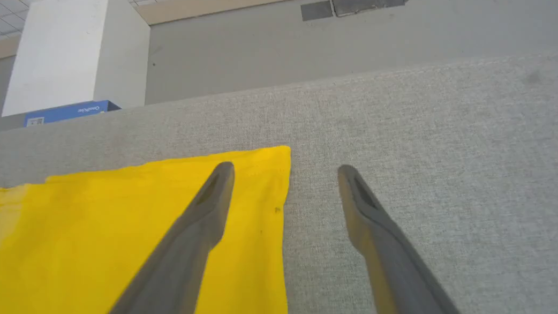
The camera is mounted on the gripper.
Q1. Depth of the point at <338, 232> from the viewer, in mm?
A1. 161 mm

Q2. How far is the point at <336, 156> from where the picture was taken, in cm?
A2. 17.7 cm

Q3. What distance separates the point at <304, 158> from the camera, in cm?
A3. 17.9 cm

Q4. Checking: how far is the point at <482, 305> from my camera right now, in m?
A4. 0.141 m

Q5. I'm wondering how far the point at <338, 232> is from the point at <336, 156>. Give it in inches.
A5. 1.9 in

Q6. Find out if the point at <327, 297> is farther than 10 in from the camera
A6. No

